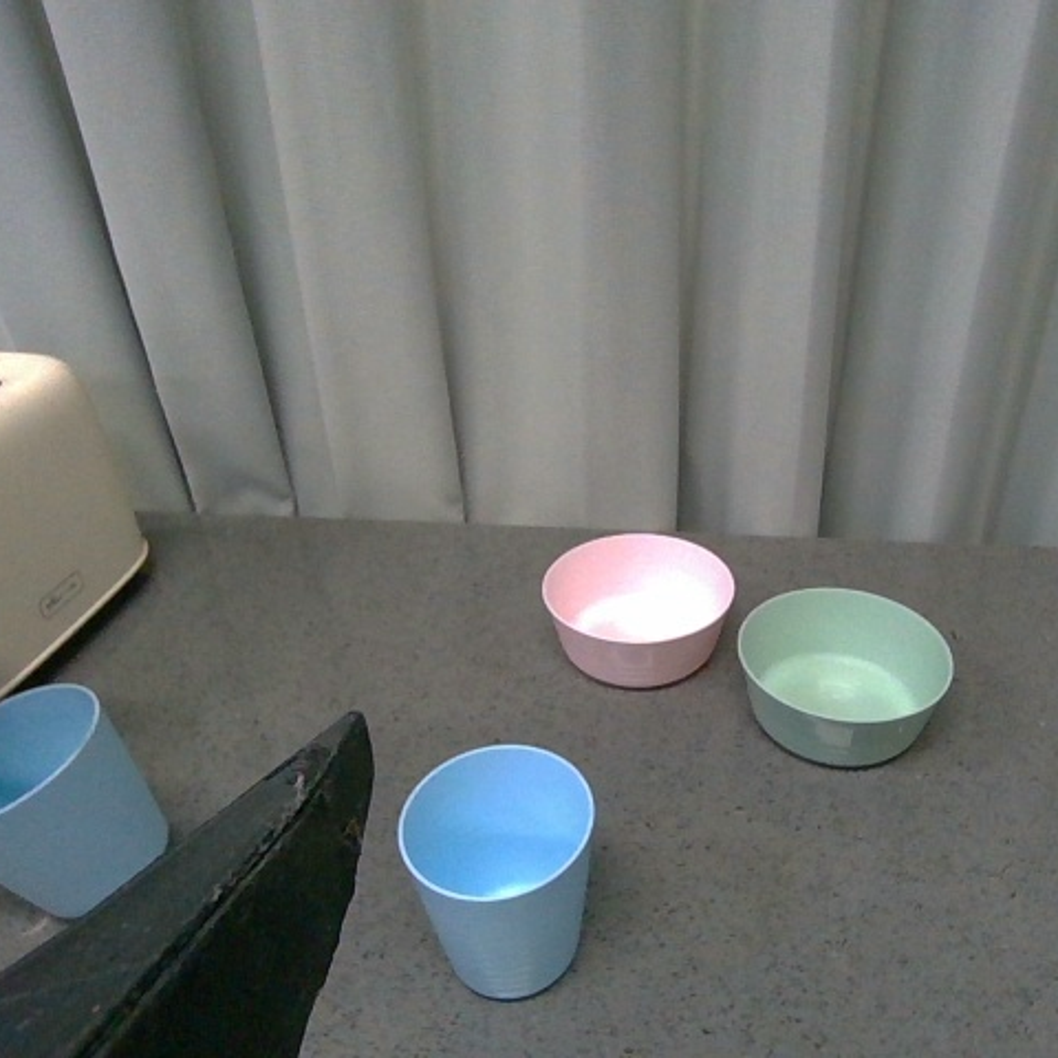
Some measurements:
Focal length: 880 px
Could a parallel gripper set to 3 centimetres close around the cup at (x=497, y=825)? Reply YES or NO.
Answer:
NO.
Give me the range from the camera to the cup at (x=497, y=825). [cm] Reply in plain English.
Answer:
39.1 centimetres or so.
How long is the cup at (x=497, y=825) physically? [cm] Reply in plain English.
Answer:
around 10.0 centimetres
